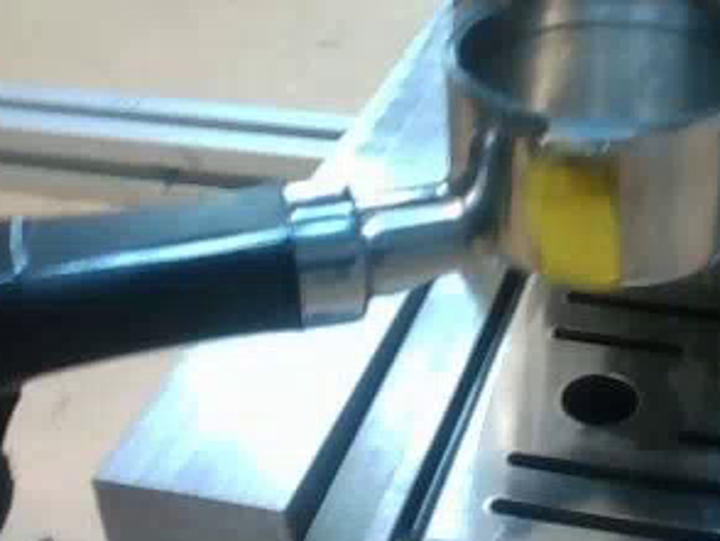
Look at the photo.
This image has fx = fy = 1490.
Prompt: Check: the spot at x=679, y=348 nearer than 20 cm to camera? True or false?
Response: false

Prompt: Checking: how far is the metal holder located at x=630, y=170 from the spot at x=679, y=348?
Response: 14.4 cm

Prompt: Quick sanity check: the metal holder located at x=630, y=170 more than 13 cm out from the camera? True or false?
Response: true

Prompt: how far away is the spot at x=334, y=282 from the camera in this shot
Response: 25.5 cm

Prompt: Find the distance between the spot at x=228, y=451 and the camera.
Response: 36.7 cm

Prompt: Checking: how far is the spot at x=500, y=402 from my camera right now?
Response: 36.1 cm

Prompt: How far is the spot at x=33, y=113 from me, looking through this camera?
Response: 57.2 cm

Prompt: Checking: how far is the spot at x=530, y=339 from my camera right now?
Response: 37.9 cm

